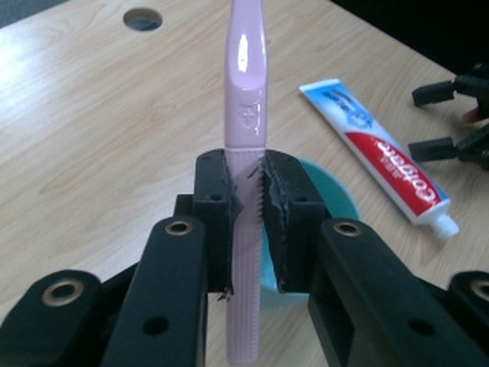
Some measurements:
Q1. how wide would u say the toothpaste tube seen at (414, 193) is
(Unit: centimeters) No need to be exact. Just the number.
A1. 4

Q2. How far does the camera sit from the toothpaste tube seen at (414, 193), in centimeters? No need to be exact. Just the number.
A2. 30

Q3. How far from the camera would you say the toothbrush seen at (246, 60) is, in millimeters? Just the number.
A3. 98

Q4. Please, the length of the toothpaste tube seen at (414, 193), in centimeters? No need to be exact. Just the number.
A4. 21

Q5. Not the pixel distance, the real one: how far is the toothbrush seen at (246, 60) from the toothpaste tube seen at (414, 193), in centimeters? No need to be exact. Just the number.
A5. 27

